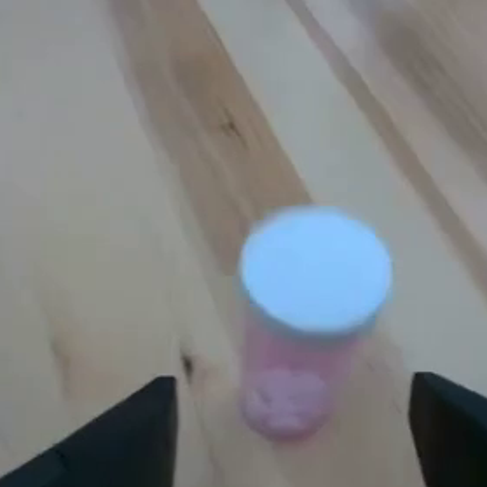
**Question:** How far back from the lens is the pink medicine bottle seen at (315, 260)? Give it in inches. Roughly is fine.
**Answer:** 4

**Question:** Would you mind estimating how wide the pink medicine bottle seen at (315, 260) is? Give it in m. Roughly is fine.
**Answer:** 0.02

